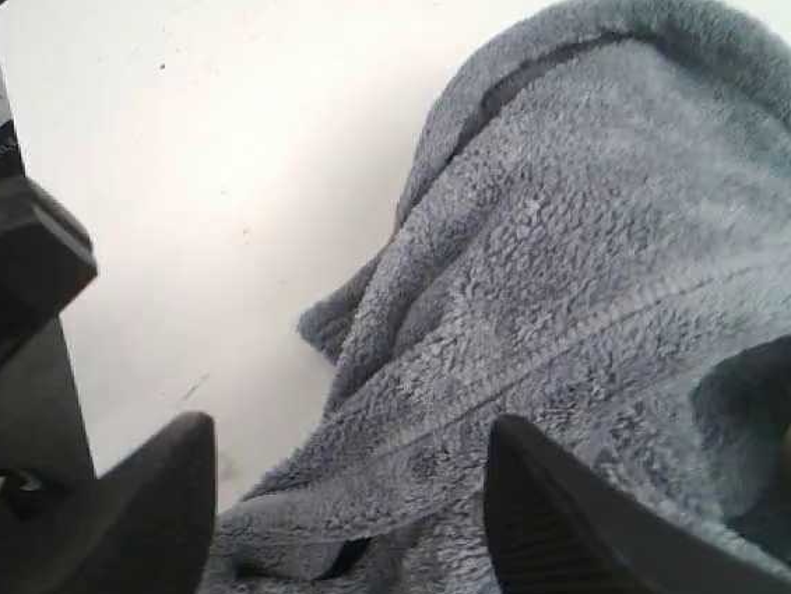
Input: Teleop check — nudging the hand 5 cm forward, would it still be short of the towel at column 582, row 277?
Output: Yes.
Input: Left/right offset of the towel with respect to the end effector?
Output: 6.0 cm right.
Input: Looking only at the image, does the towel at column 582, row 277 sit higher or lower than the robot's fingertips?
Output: Higher.
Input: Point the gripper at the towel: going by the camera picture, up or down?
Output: Up.
